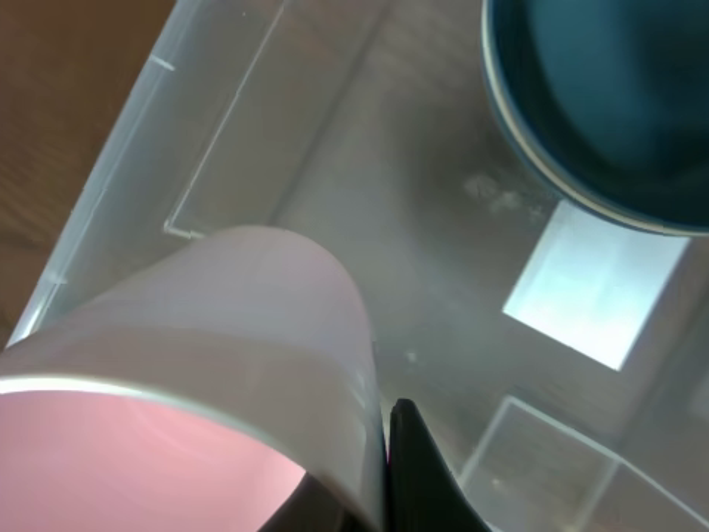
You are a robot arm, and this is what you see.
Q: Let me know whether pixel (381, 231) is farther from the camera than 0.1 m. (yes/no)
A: Yes
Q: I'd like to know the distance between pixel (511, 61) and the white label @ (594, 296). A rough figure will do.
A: Taking depth into account, pixel (511, 61) and the white label @ (594, 296) are 0.14 m apart.
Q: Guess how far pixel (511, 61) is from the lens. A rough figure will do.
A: Pixel (511, 61) sits 0.20 m from the camera.
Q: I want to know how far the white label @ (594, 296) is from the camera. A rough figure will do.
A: The white label @ (594, 296) has a depth from the camera of 0.26 m.
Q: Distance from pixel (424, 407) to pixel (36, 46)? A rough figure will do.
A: The segment joining pixel (36, 46) and pixel (424, 407) has a length of 0.33 m.
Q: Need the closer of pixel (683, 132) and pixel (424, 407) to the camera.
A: Of pixel (683, 132) and pixel (424, 407), the one in front from the camera's view is pixel (683, 132).
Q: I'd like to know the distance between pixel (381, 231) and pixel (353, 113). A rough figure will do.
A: The estimated distance from pixel (353, 113) to pixel (381, 231) is 0.07 m.
